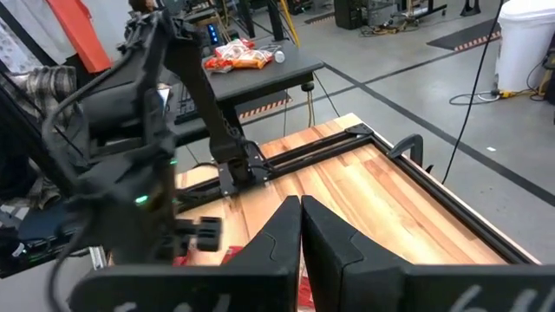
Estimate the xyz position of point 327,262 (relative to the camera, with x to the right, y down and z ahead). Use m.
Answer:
(0.013, 0.026, 0.069)

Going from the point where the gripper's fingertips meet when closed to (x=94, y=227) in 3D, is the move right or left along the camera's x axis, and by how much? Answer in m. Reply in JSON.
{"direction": "left", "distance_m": 0.181}

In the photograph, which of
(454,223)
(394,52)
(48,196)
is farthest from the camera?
(394,52)

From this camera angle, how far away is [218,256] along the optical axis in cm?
58.7

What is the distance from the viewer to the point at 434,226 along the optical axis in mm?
525

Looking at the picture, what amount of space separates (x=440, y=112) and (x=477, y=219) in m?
2.132

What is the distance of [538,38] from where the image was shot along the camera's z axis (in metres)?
1.976

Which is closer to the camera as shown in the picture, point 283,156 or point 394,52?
point 283,156

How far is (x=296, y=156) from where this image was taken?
78.9cm

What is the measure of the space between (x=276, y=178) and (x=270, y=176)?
0.061 feet

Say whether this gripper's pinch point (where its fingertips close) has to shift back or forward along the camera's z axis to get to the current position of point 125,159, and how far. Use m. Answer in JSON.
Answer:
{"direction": "forward", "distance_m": 0.163}

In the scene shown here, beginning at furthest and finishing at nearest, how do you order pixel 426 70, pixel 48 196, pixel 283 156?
pixel 426 70 > pixel 48 196 > pixel 283 156

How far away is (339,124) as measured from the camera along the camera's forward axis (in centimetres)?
87.5

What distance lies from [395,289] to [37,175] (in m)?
1.814

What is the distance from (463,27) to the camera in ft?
12.271

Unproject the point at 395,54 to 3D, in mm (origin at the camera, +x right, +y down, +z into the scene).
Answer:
(1537, -1337, 3575)

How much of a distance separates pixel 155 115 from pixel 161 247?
0.480 feet

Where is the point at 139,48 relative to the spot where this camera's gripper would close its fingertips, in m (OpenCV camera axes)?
(-0.186, -0.159, 0.249)

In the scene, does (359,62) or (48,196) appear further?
(359,62)

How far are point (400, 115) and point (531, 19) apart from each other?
40.95 inches

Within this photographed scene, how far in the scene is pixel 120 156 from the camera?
0.275 metres

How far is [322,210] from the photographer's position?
8.9 cm

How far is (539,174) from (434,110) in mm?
929

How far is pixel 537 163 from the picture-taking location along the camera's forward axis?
165.5 cm

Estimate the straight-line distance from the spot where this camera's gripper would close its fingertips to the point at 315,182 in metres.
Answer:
0.603

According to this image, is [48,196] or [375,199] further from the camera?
[48,196]

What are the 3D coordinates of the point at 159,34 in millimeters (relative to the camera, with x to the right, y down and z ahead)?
(-163, -174, 391)
